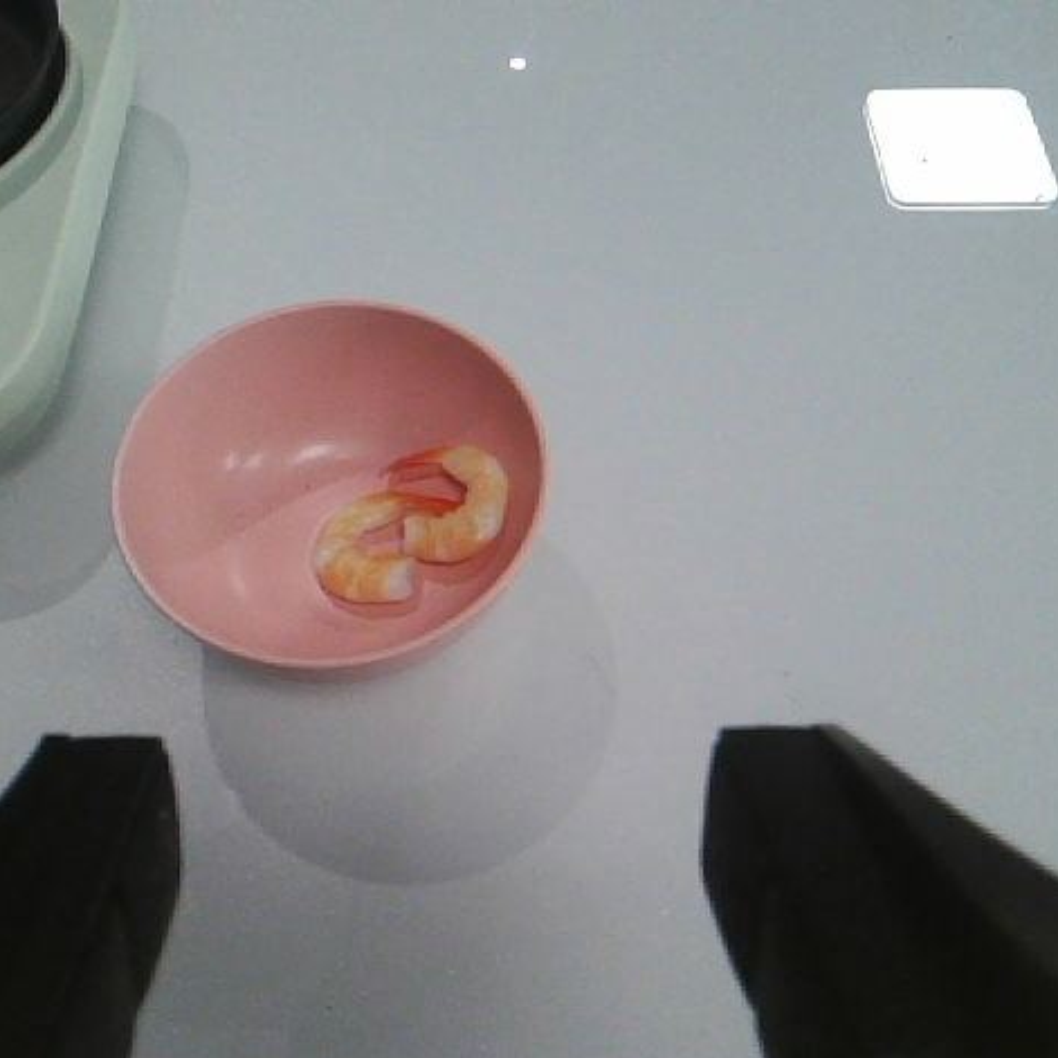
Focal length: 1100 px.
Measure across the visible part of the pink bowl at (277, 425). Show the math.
True size ≈ 13.1 cm
Opposite edges: (113, 486), (544, 486)
Apparent size = 544 − 113 = 431 px
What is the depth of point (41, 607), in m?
0.384
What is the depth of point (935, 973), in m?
0.079
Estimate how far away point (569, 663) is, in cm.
36.4
